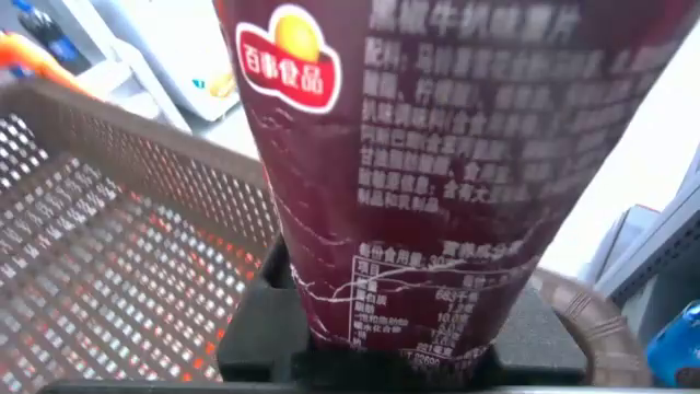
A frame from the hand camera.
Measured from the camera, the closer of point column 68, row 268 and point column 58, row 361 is point column 58, row 361.
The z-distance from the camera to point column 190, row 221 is 11.8 inches.
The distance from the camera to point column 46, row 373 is 9.6 inches.
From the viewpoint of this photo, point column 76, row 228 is 12.5 inches away.
